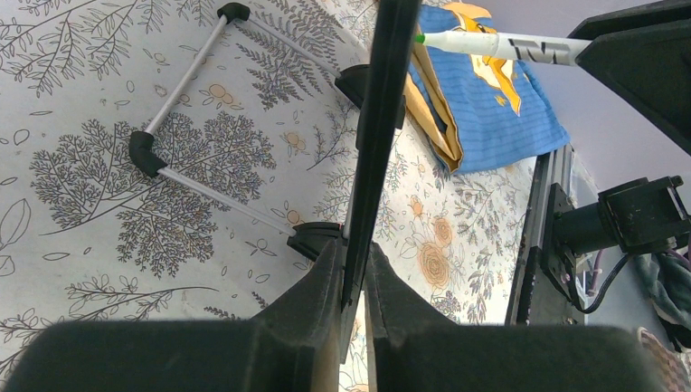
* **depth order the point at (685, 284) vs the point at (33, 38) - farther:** the point at (685, 284)
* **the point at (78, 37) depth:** 21 centimeters
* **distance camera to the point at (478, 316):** 35 centimeters
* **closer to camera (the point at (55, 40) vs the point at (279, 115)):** the point at (55, 40)
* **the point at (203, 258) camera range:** 21 centimeters
